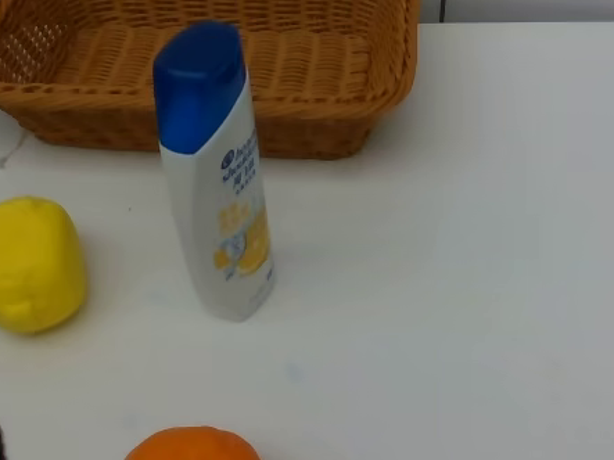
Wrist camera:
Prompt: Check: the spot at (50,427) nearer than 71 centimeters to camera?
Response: yes

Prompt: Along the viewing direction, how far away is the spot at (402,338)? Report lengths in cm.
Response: 45.6 centimeters

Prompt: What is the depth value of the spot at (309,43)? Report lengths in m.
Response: 0.641 meters

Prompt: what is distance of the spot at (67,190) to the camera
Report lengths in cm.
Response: 55.3 centimeters

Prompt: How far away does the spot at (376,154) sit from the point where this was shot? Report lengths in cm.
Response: 55.7 centimeters

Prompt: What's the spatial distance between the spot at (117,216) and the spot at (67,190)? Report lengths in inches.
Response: 1.8 inches

